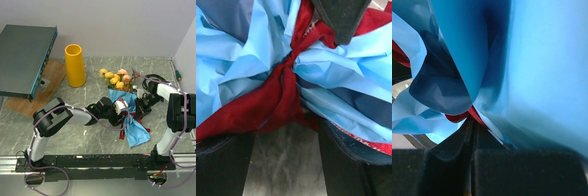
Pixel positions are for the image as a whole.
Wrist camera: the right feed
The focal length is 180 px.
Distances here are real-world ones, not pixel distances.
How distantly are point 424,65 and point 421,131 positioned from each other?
100mm

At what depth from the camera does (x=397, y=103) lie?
171 millimetres

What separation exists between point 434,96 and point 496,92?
0.040 meters

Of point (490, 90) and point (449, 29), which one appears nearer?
point (449, 29)

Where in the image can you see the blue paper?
(571, 82)

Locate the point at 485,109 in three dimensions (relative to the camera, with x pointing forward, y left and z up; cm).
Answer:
(10.9, 0.3, -0.7)

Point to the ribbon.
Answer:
(460, 117)

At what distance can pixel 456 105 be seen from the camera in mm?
109

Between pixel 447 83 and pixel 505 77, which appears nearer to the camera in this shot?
pixel 505 77

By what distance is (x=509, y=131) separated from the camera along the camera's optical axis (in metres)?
0.102

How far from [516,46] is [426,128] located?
0.141 meters

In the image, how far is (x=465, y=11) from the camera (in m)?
0.081

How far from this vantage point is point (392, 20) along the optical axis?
9.8 cm

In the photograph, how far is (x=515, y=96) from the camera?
88mm

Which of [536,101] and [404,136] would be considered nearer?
[536,101]

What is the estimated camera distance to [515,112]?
0.300 feet

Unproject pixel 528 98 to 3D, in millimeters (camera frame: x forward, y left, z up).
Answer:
(83, -18, 0)

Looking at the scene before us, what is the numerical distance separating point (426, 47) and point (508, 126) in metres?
0.066

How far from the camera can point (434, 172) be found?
38 mm
